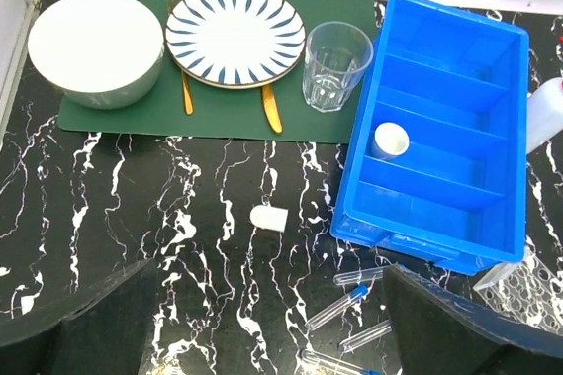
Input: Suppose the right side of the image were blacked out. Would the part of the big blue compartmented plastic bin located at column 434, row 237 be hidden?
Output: yes
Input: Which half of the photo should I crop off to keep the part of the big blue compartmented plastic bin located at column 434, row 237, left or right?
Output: left
